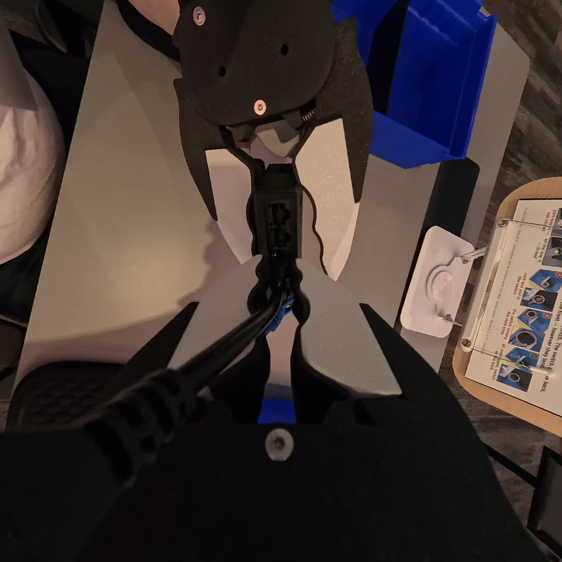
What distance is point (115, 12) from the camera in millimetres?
278

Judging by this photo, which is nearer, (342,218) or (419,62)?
(342,218)

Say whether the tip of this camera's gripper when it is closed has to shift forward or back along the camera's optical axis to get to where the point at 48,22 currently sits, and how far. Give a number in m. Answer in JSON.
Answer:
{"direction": "forward", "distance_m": 0.564}

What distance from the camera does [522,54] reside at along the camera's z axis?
0.52 metres

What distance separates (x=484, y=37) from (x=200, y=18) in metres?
0.50

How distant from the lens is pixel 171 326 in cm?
8.1

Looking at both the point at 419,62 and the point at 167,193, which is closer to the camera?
the point at 167,193

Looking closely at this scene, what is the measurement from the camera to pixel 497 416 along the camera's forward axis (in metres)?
2.02

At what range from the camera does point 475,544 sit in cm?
3.8

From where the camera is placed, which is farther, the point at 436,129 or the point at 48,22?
the point at 48,22

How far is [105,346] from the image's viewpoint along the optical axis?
31.8 centimetres

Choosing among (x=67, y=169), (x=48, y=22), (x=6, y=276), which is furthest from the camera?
(x=48, y=22)

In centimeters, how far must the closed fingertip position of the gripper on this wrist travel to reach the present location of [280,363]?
31.4

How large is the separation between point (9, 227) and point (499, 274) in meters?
0.69

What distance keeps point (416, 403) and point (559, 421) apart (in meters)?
0.42

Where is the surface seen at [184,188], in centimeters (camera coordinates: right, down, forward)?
(-13.4, -12.8, 32.7)

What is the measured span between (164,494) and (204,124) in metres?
0.15

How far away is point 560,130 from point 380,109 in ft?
8.92

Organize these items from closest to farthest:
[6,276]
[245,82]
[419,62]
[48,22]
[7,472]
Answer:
1. [7,472]
2. [245,82]
3. [6,276]
4. [419,62]
5. [48,22]

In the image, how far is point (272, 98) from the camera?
0.11 metres

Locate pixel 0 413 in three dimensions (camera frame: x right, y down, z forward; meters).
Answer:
(-0.989, 0.466, 0.832)

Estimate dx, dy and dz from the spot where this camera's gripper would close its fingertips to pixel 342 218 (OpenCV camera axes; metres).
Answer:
(0.035, -0.025, -0.010)

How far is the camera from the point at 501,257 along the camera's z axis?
360 mm

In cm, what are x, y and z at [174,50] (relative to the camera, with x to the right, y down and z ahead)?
(-13.3, -28.9, 29.5)

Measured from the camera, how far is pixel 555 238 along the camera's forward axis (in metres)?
0.33

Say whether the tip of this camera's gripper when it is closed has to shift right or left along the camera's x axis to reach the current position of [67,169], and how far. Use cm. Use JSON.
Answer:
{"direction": "left", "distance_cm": 25.4}

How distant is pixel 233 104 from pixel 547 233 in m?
0.45
